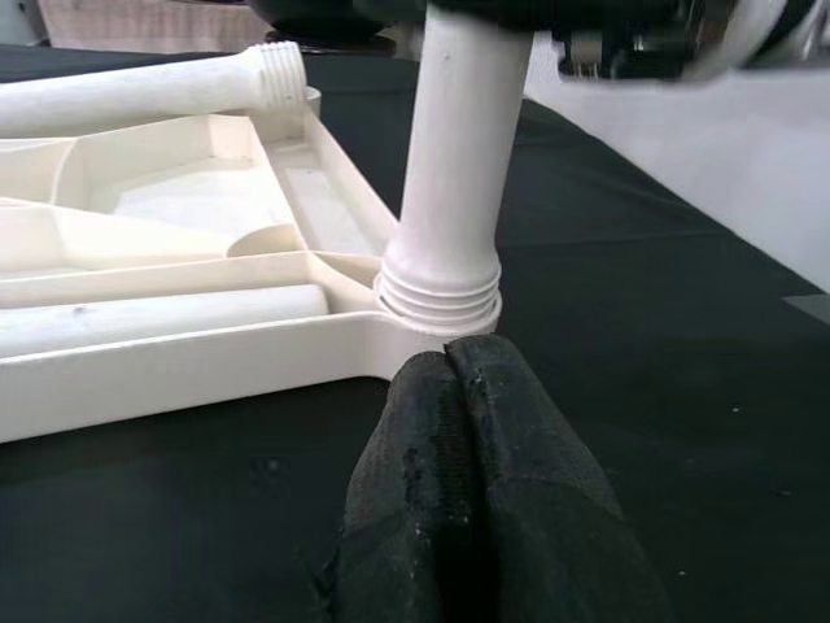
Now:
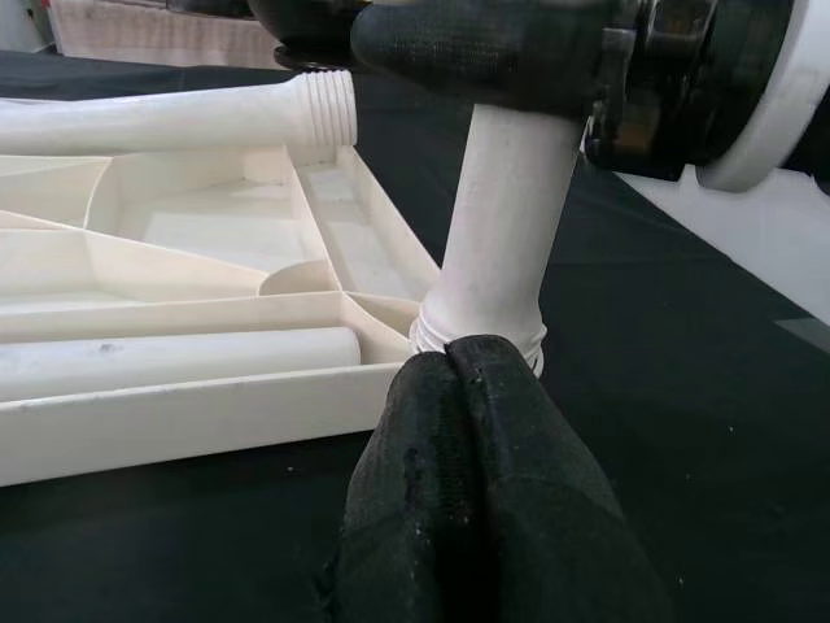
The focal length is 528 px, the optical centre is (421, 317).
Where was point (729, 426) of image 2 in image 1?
[732, 406]
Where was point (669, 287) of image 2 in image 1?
[670, 264]
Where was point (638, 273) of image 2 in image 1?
[637, 250]
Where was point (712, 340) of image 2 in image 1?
[715, 318]
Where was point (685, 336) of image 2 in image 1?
[686, 314]
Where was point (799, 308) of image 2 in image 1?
[809, 284]
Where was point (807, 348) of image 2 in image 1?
[816, 324]
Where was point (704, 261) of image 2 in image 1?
[708, 237]
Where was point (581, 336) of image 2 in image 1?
[575, 316]
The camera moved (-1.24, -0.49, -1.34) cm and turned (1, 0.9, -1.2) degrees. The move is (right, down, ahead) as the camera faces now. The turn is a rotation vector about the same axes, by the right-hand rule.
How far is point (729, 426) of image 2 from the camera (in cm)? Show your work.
Same point in image 1: (732, 406)
Lens distortion: small
Corrected for the turn = (732, 406) rotated by (-1, -0.9, 1.2) degrees = (720, 421)
Disparity in x = 720 - 729 = -9 px, too small to triangulate
Estimated depth ≈ 25.7 cm
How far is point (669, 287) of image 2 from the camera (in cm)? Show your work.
Same point in image 1: (670, 264)
Lens distortion: small
Corrected for the turn = (670, 264) rotated by (-1, -0.9, 1.2) degrees = (661, 279)
Disparity in x = 661 - 669 = -8 px, too small to triangulate
Estimated depth ≈ 36.6 cm
